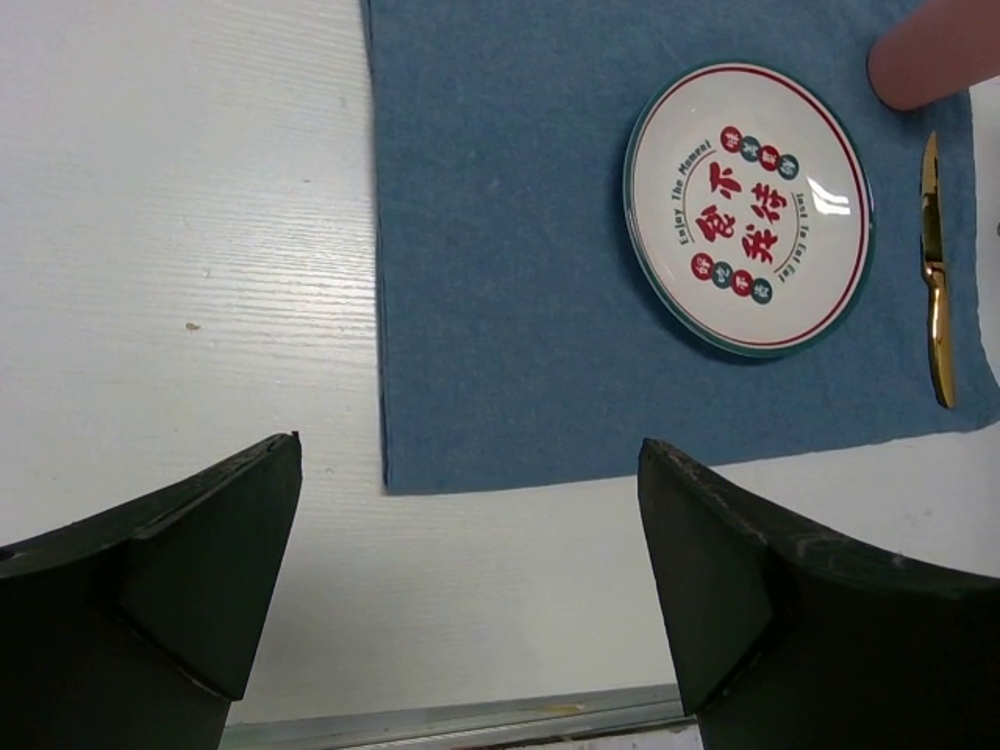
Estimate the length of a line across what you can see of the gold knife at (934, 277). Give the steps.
Real size ≈ 20.2 cm
Edge pixels: (925, 146), (944, 405)
Size in the image = sqrt((944 - 925)^2 + (405 - 146)^2) = 260 px
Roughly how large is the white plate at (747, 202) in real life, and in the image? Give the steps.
Real size ≈ 19.7 cm
Edge pixels: (693, 70), (803, 346)
Size in the image = sqrt((803 - 693)^2 + (346 - 70)^2) = 297 px
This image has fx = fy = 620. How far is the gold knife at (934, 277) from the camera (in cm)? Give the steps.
Depth = focal length * real size / size in the image = 620 * 20.2 / 260 = 48.2 cm
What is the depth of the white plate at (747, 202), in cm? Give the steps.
Depth = focal length * real size / size in the image = 620 * 19.7 / 297 = 41.1 cm
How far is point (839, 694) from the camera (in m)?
0.065
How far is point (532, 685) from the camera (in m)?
0.361
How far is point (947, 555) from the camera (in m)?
0.460
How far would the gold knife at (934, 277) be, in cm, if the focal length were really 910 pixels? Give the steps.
Depth = focal length * real size / size in the image = 910 * 20.2 / 260 = 70.7 cm
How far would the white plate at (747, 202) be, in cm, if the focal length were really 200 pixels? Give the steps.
Depth = focal length * real size / size in the image = 200 * 19.7 / 297 = 13.3 cm
